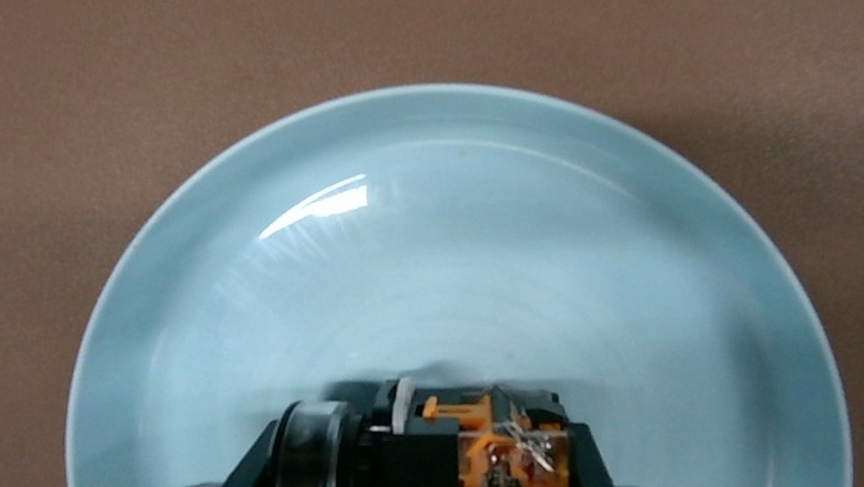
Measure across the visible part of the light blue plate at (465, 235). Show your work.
Physical size ≈ 16.8 cm
Edges: (101, 296), (823, 336)
Apparent size = √((823 - 101)² + (336 - 296)²) = 723 px
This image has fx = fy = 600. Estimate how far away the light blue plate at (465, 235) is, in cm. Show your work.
Distance = focal length · physical size / apparent size = 600 · 16.8 / 723 = 13.9 cm
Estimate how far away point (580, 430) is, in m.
0.151
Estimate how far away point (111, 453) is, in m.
0.148
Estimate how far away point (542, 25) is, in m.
0.148
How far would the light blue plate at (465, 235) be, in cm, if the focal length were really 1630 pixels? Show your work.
Distance = focal length · physical size / apparent size = 1630 · 16.8 / 723 = 37.9 cm
